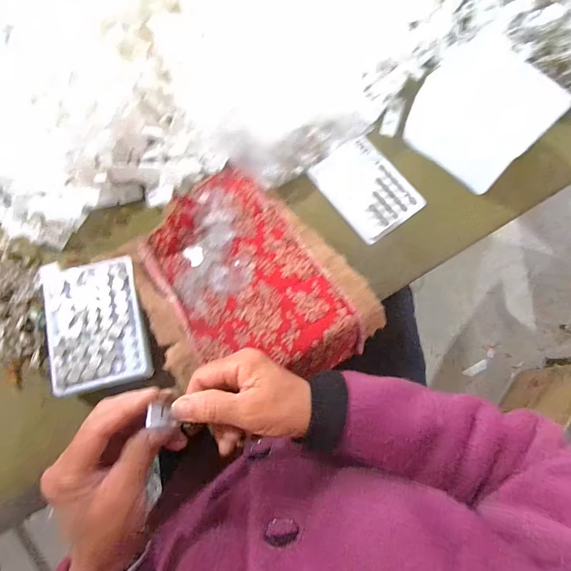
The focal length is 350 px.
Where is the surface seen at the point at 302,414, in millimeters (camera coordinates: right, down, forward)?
(14, 105, 287)

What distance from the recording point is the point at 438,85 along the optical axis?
0.434 m

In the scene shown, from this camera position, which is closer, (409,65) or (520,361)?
(409,65)

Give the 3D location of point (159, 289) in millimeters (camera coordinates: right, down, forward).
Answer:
(-145, 4, 405)

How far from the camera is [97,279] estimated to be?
39.4 cm

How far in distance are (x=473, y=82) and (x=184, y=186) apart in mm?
370

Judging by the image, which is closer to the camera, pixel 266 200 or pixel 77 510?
pixel 77 510

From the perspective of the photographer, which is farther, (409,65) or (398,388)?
(409,65)

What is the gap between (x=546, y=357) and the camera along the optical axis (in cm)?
114.5

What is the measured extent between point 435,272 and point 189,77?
0.988 metres

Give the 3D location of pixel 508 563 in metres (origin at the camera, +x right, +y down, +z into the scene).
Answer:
(0.129, 0.161, 0.205)

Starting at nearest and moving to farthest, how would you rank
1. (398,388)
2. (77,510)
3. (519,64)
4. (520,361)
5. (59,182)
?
(77,510) < (398,388) < (519,64) < (59,182) < (520,361)

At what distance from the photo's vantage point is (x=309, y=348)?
16.08 inches

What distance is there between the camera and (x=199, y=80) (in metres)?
0.433

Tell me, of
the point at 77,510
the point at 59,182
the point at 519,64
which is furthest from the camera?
the point at 59,182

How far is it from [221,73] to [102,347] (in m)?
0.357

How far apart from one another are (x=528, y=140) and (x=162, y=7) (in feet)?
1.508

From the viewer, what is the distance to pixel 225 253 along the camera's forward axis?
43.1 centimetres

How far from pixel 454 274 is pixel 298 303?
921 mm

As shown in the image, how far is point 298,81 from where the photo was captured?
1.578 ft

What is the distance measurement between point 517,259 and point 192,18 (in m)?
1.233

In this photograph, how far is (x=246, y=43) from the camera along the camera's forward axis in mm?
463

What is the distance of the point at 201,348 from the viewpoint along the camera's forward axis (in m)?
0.387
